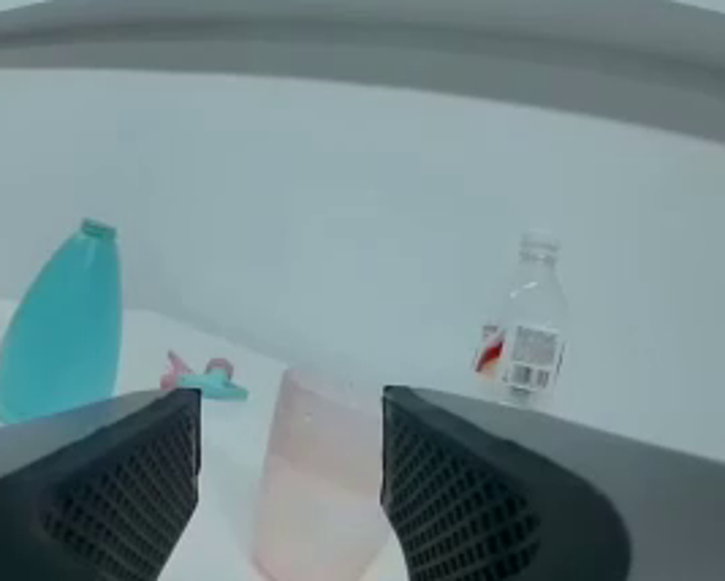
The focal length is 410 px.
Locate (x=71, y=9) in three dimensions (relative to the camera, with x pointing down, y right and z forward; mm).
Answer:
(-838, -885, 860)

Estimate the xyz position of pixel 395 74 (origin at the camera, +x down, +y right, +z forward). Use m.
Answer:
(-0.441, 0.080, 0.776)

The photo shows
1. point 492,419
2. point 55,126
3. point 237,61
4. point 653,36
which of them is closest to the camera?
point 492,419

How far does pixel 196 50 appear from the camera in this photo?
875 mm

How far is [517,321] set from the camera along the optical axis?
1.067ft

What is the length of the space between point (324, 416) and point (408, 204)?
62.8cm

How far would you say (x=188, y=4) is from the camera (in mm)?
802

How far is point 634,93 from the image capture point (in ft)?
2.260

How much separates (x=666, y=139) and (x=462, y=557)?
87.0 cm

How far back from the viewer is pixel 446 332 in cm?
73.0

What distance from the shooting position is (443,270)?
73.8 centimetres

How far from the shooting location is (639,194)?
2.241 feet

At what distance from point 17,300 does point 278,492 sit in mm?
1183

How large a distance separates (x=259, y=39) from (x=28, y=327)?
901 millimetres

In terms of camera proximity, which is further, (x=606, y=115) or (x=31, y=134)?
(x=31, y=134)

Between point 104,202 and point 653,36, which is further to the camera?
point 104,202

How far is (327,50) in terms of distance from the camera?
80.8cm

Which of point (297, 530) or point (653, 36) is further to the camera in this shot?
point (653, 36)

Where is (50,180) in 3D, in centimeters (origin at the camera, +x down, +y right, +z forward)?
(-28.1, -89.3, 93.5)

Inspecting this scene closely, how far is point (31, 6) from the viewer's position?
84.9 centimetres

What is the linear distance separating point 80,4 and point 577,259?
4.719 feet

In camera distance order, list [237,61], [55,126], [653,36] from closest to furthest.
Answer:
[653,36] → [237,61] → [55,126]

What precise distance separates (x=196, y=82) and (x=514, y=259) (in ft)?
2.711
